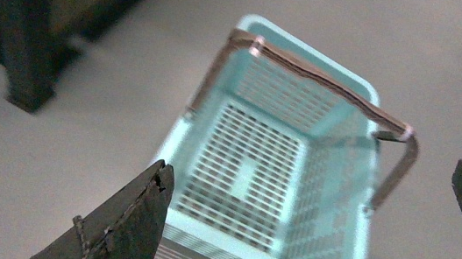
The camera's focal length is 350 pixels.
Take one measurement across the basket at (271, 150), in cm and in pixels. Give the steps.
Real size ≈ 28.8 cm
Opposite edges: (184, 114), (379, 203)
Size in pixels = √((379 - 184)² + (203 - 114)²) = 214 px
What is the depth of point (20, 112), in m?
0.576
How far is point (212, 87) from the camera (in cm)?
42.5
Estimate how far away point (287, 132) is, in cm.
76.3
